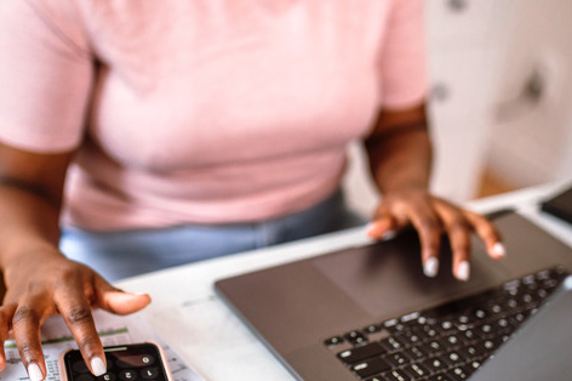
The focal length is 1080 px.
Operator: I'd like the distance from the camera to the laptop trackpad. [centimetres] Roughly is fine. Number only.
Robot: 103
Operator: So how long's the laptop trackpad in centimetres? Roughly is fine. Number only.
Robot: 18
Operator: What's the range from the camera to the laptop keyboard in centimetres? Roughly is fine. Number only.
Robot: 93
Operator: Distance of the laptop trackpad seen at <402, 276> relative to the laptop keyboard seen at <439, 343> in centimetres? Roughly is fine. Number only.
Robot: 12
